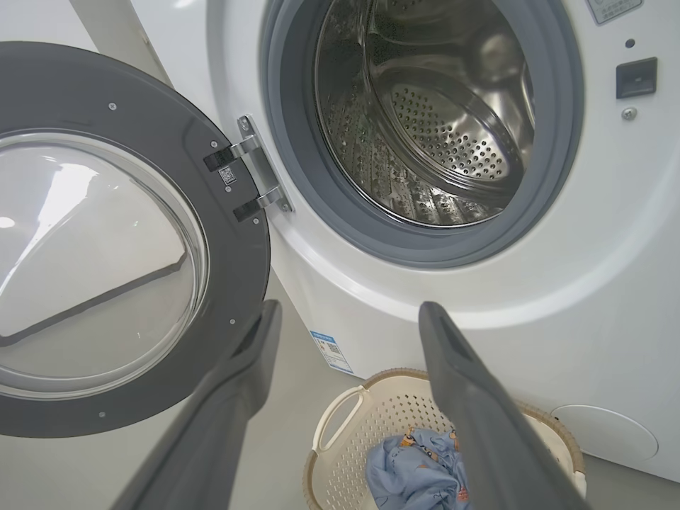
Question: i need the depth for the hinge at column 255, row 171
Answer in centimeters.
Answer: It's 50.0 centimeters away.

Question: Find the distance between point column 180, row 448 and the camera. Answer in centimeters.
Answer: It's 6.0 centimeters away.

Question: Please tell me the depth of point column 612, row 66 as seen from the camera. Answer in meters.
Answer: I'd say 0.234 meters.

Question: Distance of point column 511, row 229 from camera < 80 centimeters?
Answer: Yes.

